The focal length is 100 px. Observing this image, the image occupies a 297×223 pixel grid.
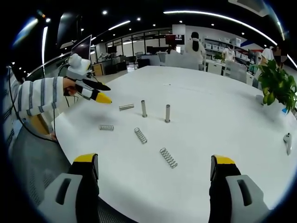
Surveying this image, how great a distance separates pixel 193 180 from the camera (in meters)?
0.154

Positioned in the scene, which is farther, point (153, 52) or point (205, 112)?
point (153, 52)

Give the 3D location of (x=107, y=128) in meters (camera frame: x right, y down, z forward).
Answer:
(-0.145, 0.049, 0.289)

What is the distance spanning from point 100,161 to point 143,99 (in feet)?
1.025

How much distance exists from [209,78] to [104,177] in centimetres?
88.5

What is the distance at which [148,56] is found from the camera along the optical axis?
13.909ft

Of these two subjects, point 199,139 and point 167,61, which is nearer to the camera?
point 199,139

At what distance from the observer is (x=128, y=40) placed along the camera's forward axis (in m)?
4.919

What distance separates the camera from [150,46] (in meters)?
4.564

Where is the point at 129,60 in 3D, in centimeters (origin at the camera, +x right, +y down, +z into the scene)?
(-135.4, -312.0, 512.2)

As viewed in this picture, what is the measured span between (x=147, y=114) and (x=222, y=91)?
49.4 cm

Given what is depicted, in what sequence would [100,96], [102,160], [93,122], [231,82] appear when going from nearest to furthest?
[102,160] < [100,96] < [93,122] < [231,82]

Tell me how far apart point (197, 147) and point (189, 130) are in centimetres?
6.4

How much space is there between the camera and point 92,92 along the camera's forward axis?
22.0 cm

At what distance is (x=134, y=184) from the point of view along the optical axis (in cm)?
15.7

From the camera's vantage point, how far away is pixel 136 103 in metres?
0.403

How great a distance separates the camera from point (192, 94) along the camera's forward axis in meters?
0.446
